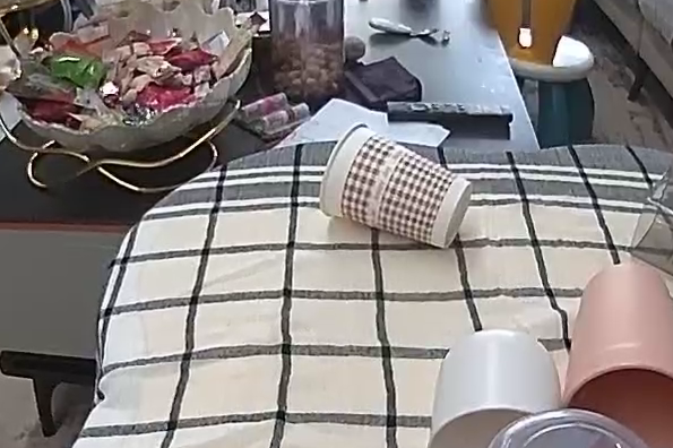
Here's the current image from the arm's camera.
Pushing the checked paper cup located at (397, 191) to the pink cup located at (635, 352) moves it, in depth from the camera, closer
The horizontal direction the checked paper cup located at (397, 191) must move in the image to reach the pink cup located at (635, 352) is right.
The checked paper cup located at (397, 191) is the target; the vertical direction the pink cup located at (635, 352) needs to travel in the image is up.
